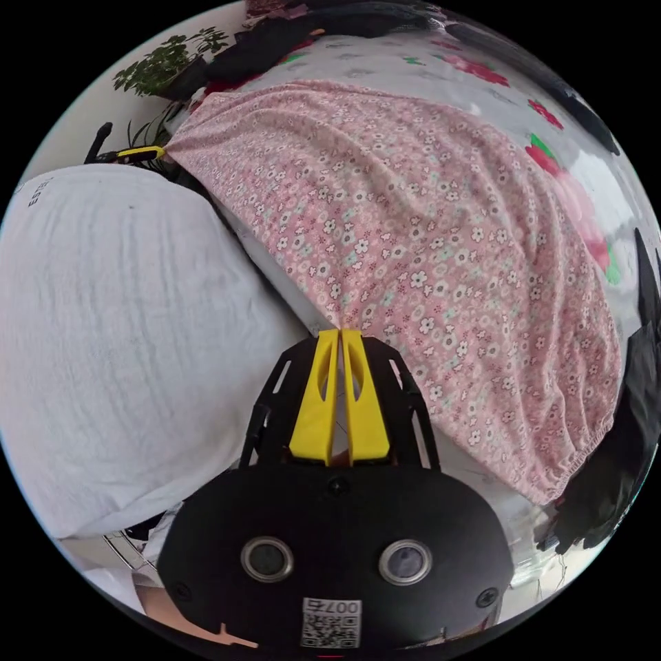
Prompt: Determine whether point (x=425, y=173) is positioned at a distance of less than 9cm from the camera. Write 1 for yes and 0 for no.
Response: 0

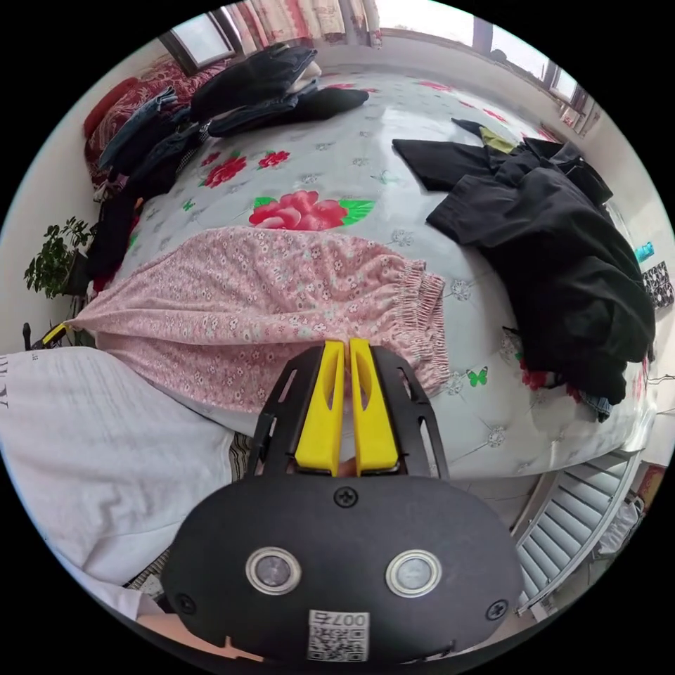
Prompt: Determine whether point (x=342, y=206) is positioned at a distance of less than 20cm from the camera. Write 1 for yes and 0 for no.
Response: 0

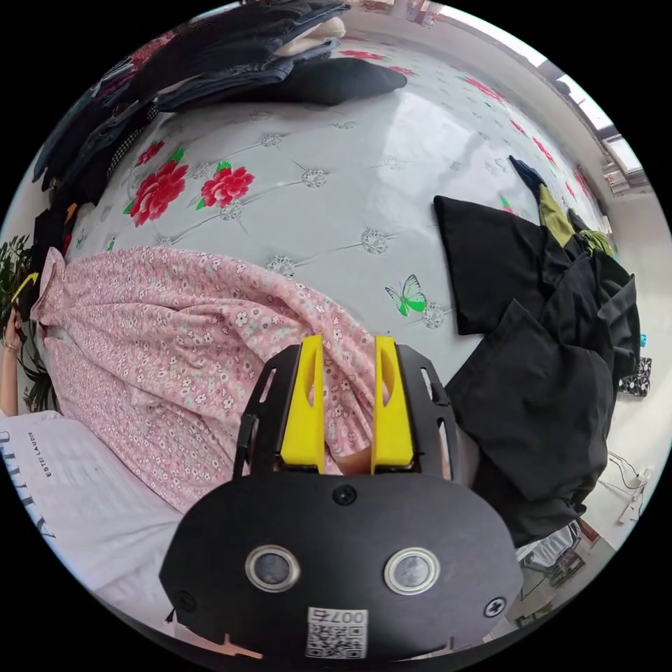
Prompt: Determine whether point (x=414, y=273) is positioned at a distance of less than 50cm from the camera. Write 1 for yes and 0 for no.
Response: 1

